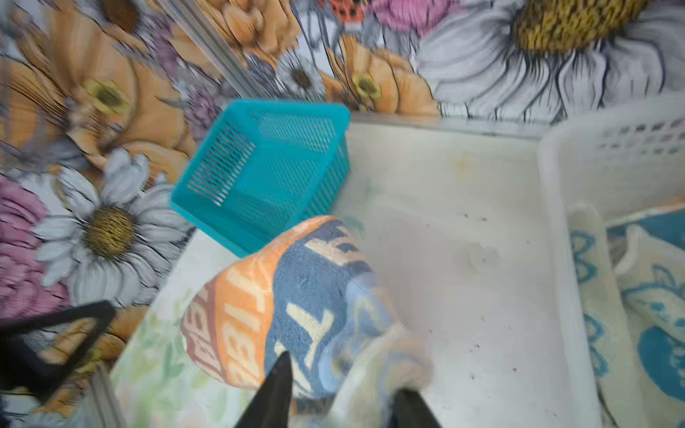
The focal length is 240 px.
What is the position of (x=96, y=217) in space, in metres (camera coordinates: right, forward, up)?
(-0.495, 0.492, 0.015)

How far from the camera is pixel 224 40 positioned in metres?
0.552

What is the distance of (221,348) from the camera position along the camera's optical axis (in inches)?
7.59

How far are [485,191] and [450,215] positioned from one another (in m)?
0.057

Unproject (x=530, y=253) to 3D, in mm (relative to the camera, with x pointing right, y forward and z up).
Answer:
(231, 287, -33)

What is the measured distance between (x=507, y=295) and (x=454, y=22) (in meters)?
0.318

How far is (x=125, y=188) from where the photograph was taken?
517 mm

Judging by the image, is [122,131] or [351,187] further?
[122,131]

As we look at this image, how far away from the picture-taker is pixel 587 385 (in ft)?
0.533

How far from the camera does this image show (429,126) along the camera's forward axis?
1.402ft

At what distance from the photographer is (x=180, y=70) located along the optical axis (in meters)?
0.532

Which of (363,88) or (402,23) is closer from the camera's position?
(402,23)

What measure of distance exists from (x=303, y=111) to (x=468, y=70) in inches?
10.22

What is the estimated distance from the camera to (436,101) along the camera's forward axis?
1.351 feet

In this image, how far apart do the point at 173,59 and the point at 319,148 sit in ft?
1.222

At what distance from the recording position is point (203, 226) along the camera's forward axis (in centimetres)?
41.1
